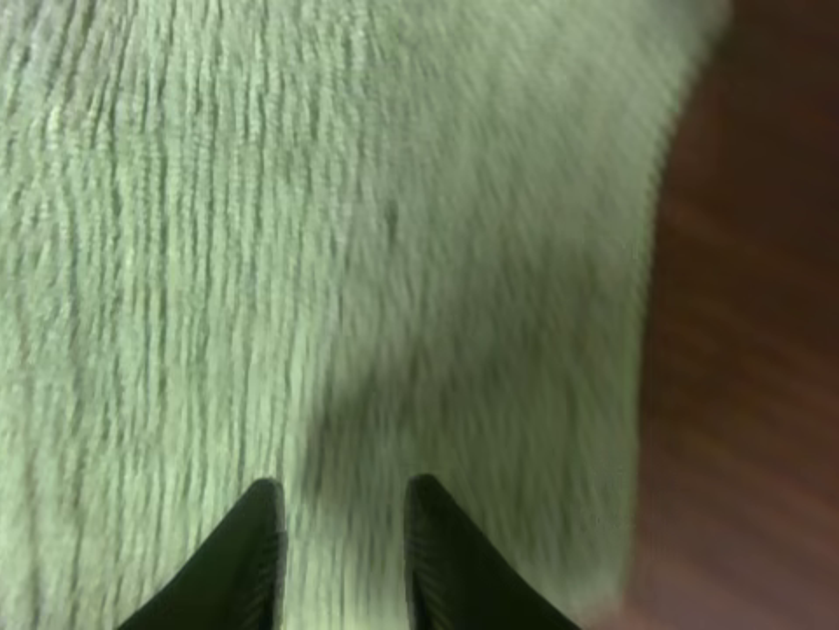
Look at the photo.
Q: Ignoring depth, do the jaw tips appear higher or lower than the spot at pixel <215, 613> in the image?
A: higher
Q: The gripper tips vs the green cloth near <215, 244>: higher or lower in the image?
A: lower
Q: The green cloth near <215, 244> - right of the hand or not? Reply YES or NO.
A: NO
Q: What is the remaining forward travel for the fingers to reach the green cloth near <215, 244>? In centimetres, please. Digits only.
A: 3.1
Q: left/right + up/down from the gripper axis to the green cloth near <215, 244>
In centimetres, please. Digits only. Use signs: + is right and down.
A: (-2.3, -3.8)
